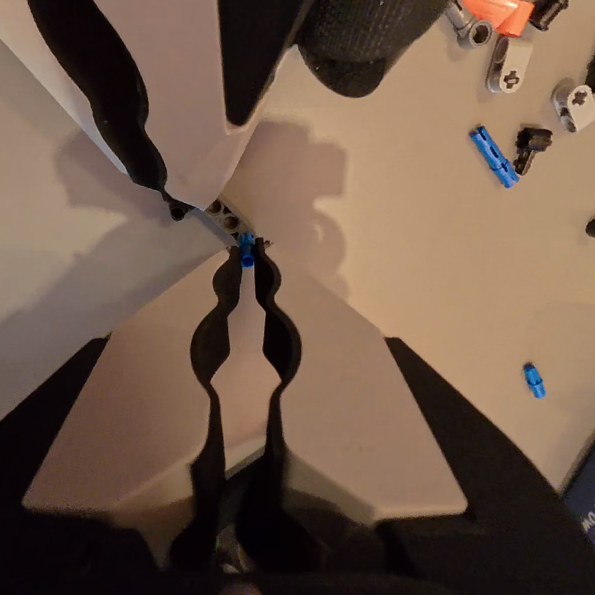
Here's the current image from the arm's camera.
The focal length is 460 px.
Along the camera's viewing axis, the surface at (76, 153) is 6 in out.
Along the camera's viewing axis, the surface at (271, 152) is 6 in out.
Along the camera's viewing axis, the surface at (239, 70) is 3 in out.
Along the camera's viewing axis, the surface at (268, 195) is 6 in out.
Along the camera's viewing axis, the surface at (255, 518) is 8 in out.
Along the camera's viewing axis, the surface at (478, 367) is 8 in out.
